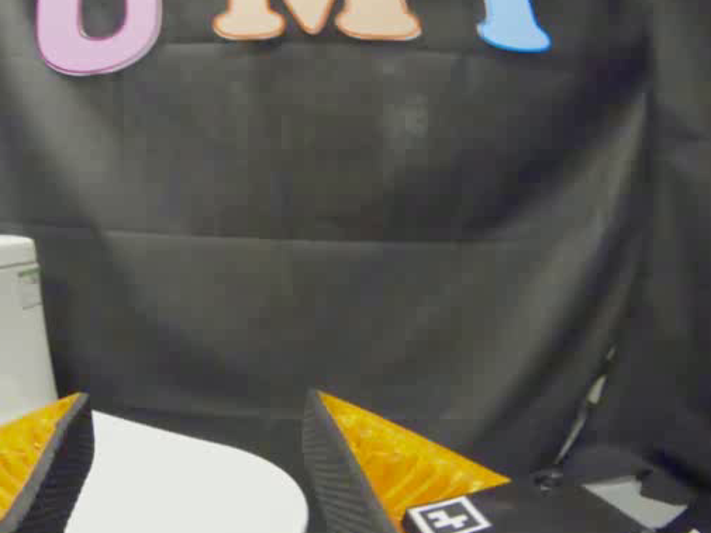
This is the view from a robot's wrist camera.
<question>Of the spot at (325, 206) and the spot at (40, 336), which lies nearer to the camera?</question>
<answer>The spot at (40, 336)</answer>
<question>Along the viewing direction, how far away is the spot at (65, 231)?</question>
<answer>67.2 centimeters</answer>
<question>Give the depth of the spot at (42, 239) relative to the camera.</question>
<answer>66.8 centimeters</answer>
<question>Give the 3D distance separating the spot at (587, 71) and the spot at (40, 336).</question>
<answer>110.4 centimeters</answer>
